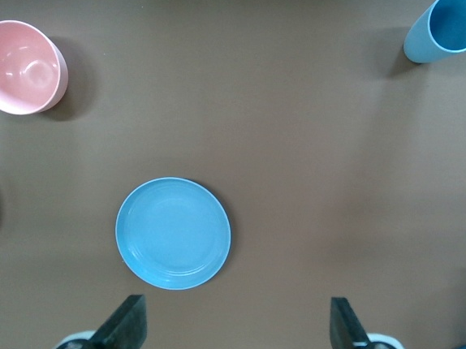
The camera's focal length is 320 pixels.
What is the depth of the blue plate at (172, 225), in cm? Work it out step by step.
Physical size ≈ 19.9 cm
Edge pixels: (115, 233), (230, 233)
Apparent size = 230 - 115 = 115 px
Distance from the camera = focal length × physical size / apparent size = 320 × 19.9 / 115 = 55.4 cm
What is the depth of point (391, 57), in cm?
50.8
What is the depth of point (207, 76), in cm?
51.9
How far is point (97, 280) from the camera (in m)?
0.58
